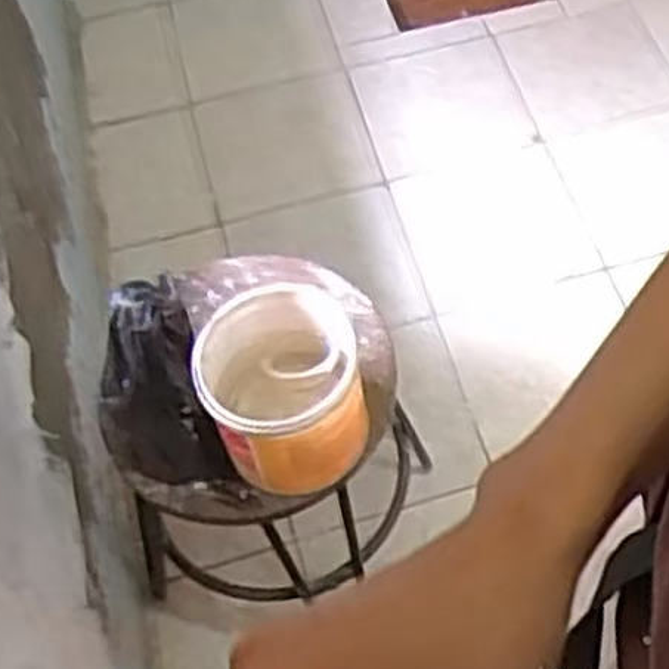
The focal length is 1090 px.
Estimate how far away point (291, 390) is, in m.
1.025
